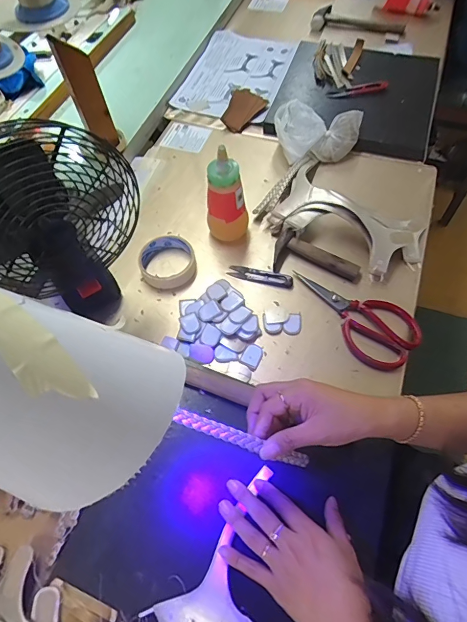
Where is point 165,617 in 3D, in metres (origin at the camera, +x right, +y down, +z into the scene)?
(-0.066, 0.298, 0.382)

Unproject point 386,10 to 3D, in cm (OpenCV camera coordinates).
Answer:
(36.7, -72.3, 94.3)

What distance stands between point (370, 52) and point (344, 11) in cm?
20.4

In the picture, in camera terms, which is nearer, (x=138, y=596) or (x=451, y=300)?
(x=138, y=596)

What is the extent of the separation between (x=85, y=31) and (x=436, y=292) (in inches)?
51.09

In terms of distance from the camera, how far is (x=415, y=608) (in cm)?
26.9

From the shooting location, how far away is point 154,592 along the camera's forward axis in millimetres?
392

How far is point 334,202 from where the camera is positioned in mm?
605

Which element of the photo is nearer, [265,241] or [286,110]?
[265,241]

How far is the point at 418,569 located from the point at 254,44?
40.25 inches

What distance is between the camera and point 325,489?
434 millimetres

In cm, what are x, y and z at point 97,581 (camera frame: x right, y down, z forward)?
(-13.9, 27.6, 40.0)

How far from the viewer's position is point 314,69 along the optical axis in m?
0.814

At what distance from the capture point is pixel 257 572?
0.379 metres

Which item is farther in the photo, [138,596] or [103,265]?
[103,265]

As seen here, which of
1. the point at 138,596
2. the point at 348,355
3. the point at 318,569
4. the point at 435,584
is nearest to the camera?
the point at 435,584

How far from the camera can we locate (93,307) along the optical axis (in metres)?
0.558

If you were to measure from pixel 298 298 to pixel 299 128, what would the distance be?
0.331 m

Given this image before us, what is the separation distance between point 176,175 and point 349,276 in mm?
370

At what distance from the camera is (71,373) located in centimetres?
16.8

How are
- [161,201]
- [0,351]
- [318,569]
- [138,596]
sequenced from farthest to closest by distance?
[161,201] > [138,596] > [318,569] > [0,351]

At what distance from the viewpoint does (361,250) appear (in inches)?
24.51

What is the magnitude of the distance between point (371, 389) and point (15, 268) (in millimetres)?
467
